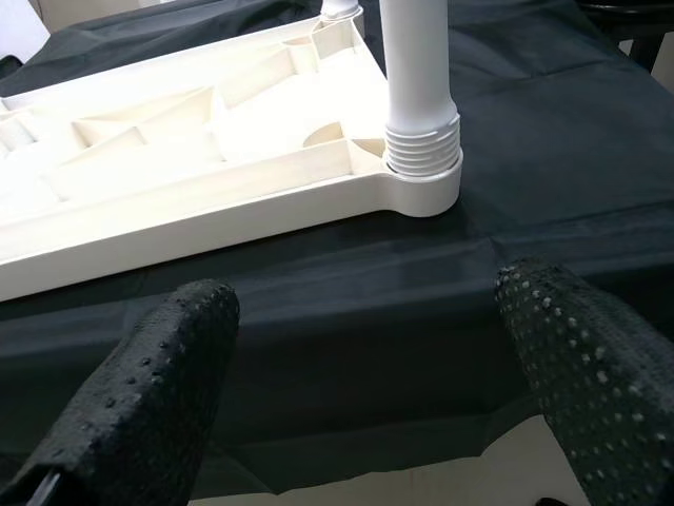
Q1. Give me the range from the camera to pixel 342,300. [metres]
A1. 0.29 metres

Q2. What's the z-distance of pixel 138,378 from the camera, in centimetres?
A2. 6 centimetres

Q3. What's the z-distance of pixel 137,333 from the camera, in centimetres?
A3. 7 centimetres

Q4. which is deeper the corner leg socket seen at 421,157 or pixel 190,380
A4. the corner leg socket seen at 421,157

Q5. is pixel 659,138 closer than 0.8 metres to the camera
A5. yes

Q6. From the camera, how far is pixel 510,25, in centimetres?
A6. 54 centimetres

